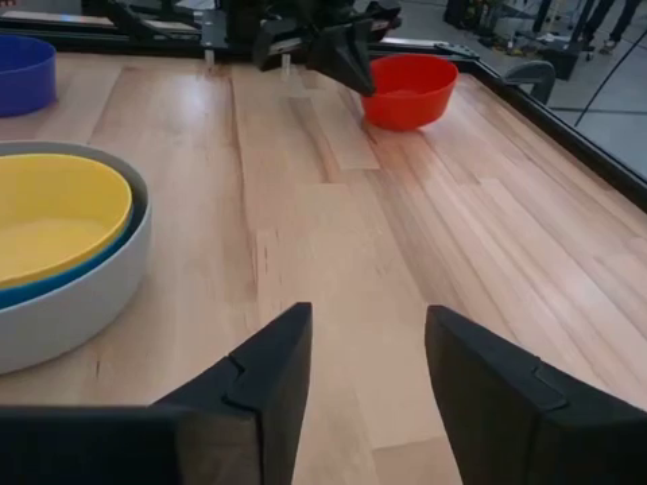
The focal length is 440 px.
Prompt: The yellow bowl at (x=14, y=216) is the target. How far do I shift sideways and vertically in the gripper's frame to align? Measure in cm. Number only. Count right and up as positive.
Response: [-21.7, -2.4]

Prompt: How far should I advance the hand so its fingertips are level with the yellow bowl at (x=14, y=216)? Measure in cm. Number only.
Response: 17.1

